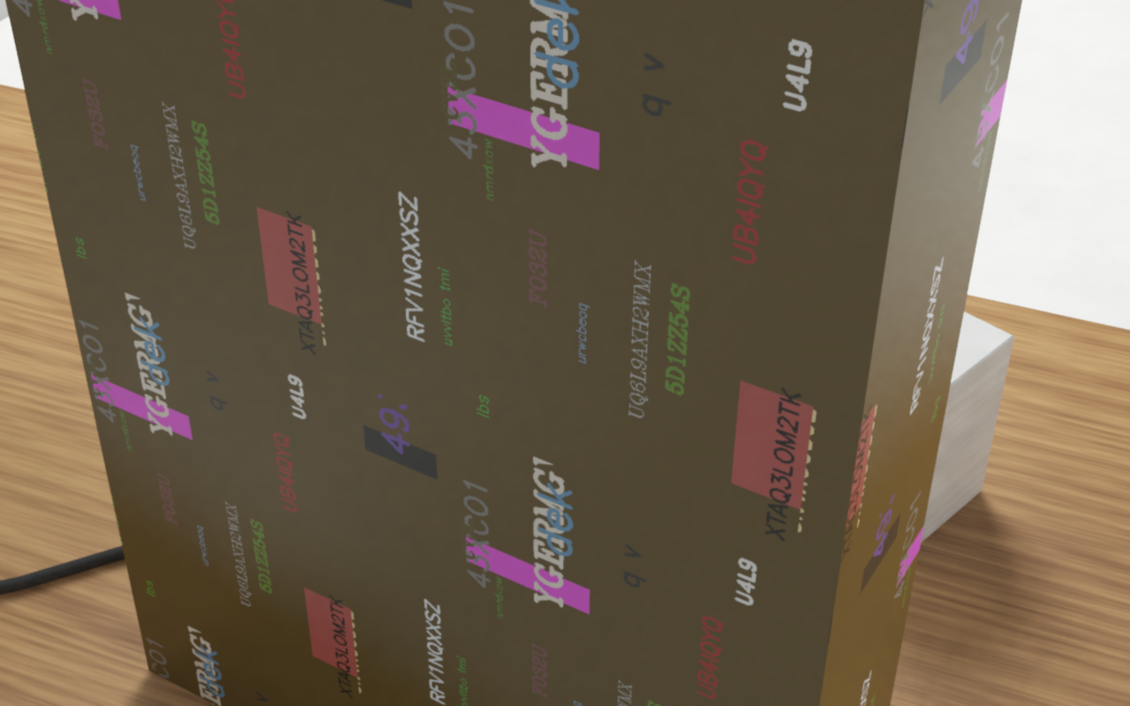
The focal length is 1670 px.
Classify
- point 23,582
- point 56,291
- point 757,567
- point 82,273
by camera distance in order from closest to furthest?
point 757,567 < point 82,273 < point 23,582 < point 56,291

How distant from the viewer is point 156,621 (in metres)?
0.491

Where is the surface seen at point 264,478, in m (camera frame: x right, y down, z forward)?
(-0.076, 0.032, 0.422)

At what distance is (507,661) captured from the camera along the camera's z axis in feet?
1.340

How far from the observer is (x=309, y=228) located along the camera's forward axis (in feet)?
1.186

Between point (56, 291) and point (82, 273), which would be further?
point (56, 291)

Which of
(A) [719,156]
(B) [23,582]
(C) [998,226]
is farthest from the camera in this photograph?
(C) [998,226]

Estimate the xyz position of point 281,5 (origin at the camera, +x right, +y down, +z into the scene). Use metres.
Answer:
(-0.056, -0.069, 0.330)

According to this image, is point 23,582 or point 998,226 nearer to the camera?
point 23,582

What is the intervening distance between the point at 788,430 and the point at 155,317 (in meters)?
0.171

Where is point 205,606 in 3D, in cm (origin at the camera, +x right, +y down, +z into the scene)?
(-10.2, 7.2, 47.1)

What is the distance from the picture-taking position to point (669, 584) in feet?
1.186

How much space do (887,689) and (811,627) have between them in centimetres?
8.8

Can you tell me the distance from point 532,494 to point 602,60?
0.368 ft

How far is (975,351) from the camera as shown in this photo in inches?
20.84

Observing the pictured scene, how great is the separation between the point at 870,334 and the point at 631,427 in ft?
0.208

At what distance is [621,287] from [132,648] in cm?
26.5

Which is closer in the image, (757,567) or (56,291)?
(757,567)

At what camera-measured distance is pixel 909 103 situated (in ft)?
0.881

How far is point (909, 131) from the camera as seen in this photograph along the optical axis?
274 mm

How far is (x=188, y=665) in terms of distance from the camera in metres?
0.495

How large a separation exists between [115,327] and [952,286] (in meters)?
0.209

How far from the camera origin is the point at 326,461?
0.404m
